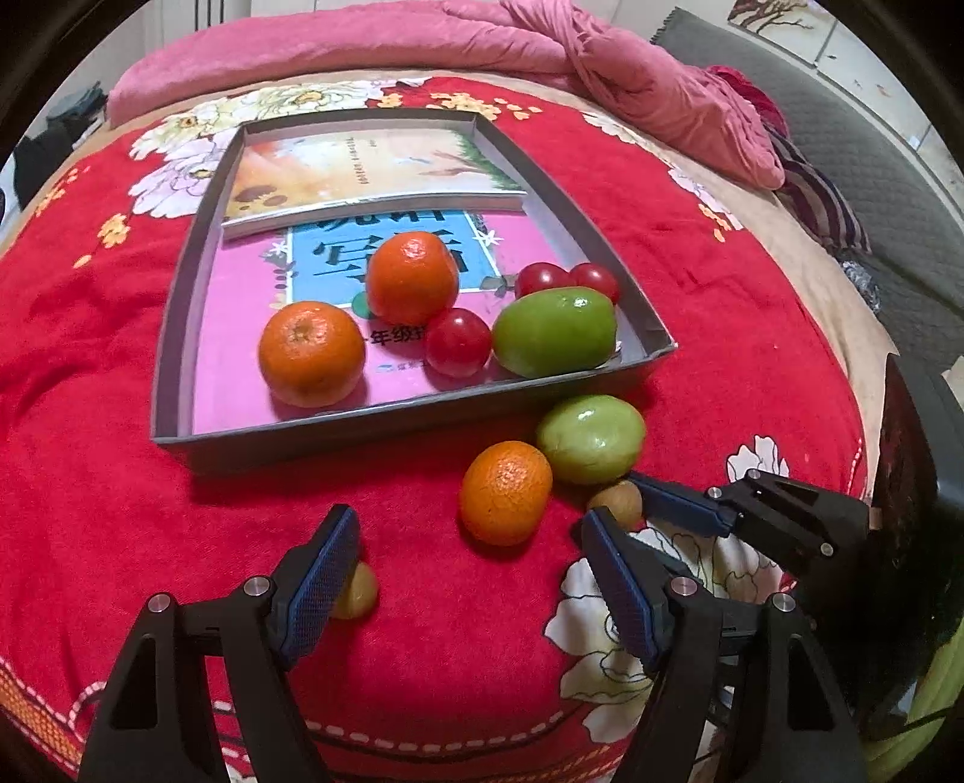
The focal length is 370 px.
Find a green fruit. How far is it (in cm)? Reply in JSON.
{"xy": [557, 330], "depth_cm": 13.7}
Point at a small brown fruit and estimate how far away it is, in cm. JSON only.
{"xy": [624, 501], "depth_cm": 14.5}
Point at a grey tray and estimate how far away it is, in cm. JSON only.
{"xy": [567, 229], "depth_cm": 21.9}
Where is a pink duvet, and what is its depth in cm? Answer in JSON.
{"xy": [697, 129], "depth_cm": 44.9}
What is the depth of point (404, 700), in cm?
10.3
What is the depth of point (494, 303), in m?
0.19
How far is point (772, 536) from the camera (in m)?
0.11
